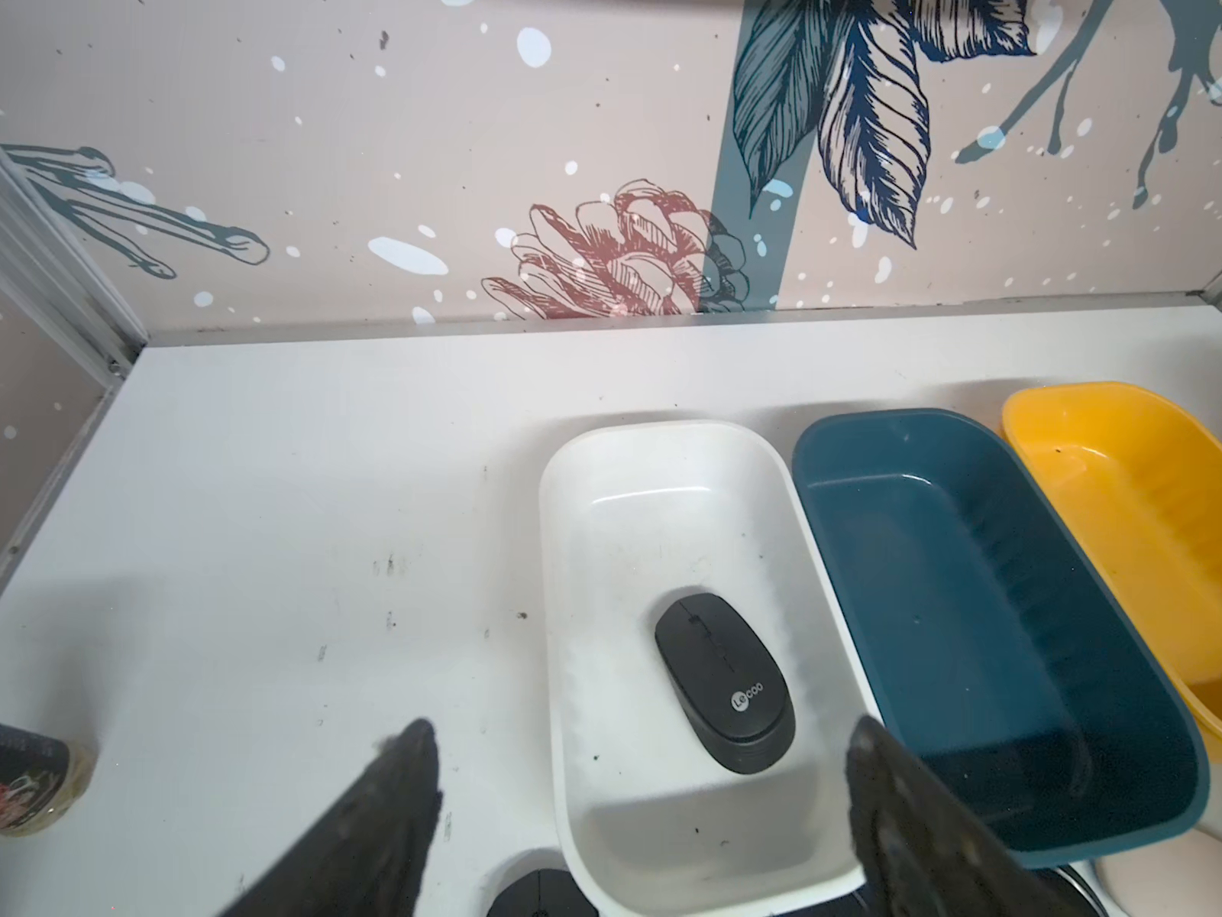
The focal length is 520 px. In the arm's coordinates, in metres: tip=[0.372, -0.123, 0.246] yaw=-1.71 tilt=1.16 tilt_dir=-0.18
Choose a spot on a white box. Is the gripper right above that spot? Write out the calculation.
White box: at (672, 509)
Where the gripper would land: (606, 843)
Offset right in the image ≈ 0.043 m
Offset up in the image ≈ 0.191 m
Image right, in the arm's axes = (cos(yaw), sin(yaw)) = (cos(-1.71), sin(-1.71)) = (-0.139, -0.990)
Image up, in the arm's axes = (-sin(yaw), cos(yaw)) = (0.990, -0.139)
Move = offset right · image right + offset up · image up = 0.043 · (-0.139, -0.990) + 0.191 · (0.990, -0.139) = (0.183, -0.069) m
New position = tip + move = (0.372, -0.123) + (0.183, -0.069) = (0.555, -0.192) m
Distance to move = √(0.183² + (-0.069)²) = 0.196 m
Lined up (within 0.02 m)? 0.196 ≥ 0.02, so no
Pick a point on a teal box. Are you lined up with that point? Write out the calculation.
Teal box: at (981, 604)
Where the gripper would land: (606, 843)
Offset right in the image ≈ 0.258 m
Offset up in the image ≈ 0.126 m
Image right, in the arm's axes = (cos(yaw), sin(yaw)) = (cos(-1.71), sin(-1.71)) = (-0.139, -0.990)
Image up, in the arm's axes = (-sin(yaw), cos(yaw)) = (0.990, -0.139)
Move = offset right · image right + offset up · image up = 0.258 · (-0.139, -0.990) + 0.126 · (0.990, -0.139) = (0.089, -0.273) m
New position = tip + move = (0.372, -0.123) + (0.089, -0.273) = (0.461, -0.396) m
Distance to move = √(0.089² + (-0.273)²) = 0.287 m
Lined up (within 0.02 m)? 0.287 ≥ 0.02, so no
